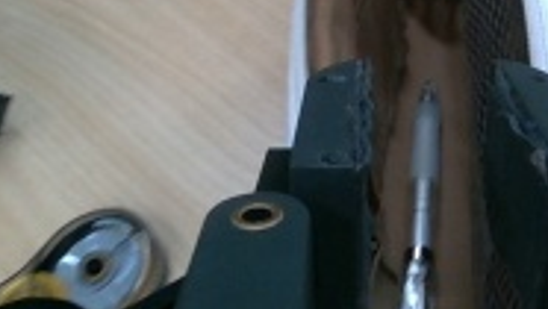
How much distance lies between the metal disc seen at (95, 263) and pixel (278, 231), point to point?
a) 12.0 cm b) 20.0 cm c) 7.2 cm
b)
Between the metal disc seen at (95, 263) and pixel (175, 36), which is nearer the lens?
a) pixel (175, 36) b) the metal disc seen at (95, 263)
b)
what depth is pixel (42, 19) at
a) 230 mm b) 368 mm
b)
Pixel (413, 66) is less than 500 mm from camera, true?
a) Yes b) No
a)
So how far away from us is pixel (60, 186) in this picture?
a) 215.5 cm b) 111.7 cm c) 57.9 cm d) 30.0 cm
d)
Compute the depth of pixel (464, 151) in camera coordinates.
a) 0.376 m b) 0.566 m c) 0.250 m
c)
